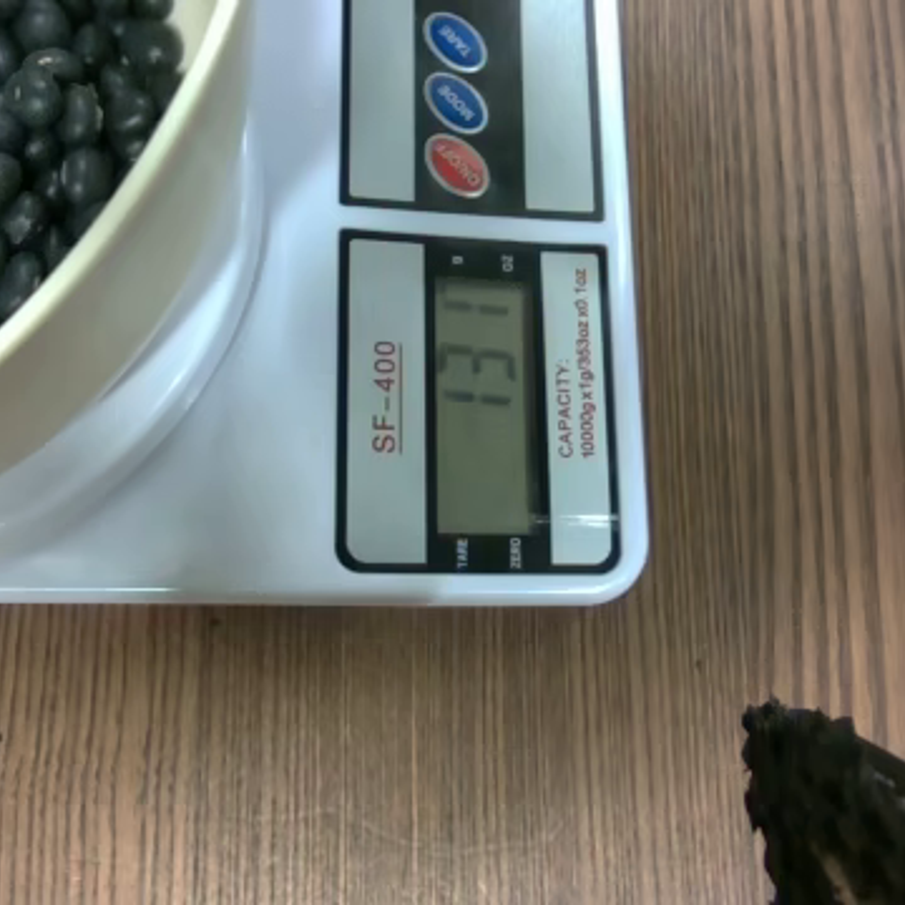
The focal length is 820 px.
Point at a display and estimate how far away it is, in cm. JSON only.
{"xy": [478, 305], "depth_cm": 16.4}
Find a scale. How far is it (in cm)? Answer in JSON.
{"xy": [363, 441], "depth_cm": 15.6}
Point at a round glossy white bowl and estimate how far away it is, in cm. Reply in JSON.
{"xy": [38, 373], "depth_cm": 8.1}
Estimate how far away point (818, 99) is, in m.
0.195
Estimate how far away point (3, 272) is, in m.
0.128
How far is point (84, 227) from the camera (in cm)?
13.1
